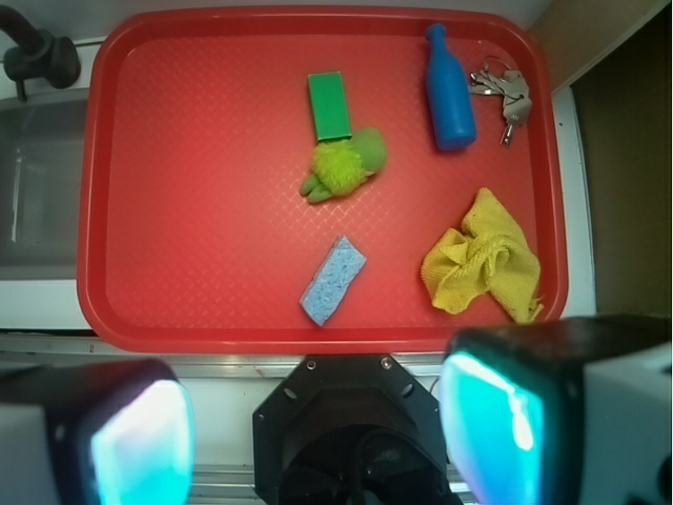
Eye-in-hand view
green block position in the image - <331, 105>
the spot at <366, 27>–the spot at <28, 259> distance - 0.36 meters
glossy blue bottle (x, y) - <451, 94>
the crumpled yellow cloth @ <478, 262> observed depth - 0.24 meters
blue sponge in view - 1
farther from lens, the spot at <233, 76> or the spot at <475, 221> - the spot at <233, 76>
